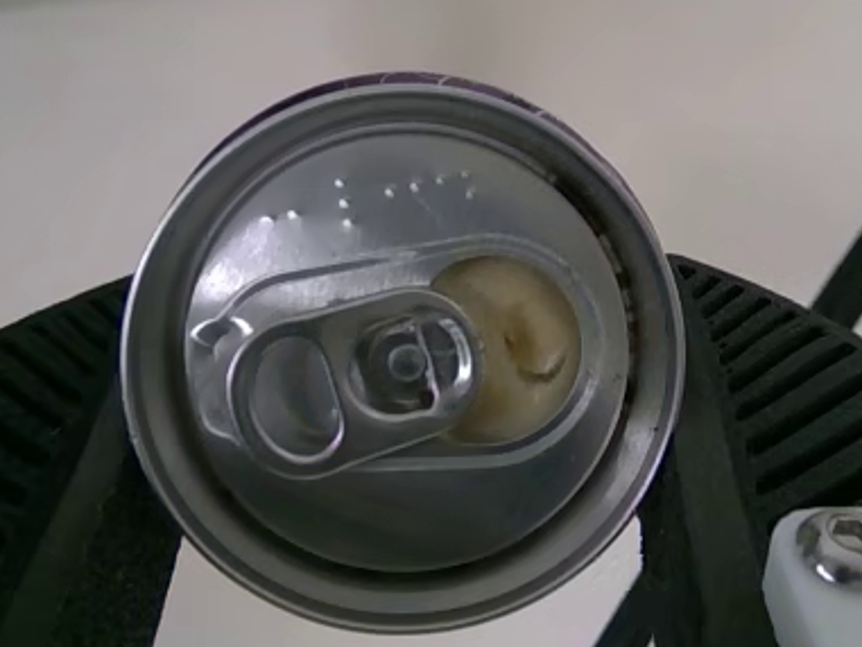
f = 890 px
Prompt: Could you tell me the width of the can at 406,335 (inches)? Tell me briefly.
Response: To fit around the can at 406,335, the fingers should spread 2.2 in.

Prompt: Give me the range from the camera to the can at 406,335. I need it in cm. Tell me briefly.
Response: In this image, the depth of the can at 406,335 is roughly 8.6 cm.

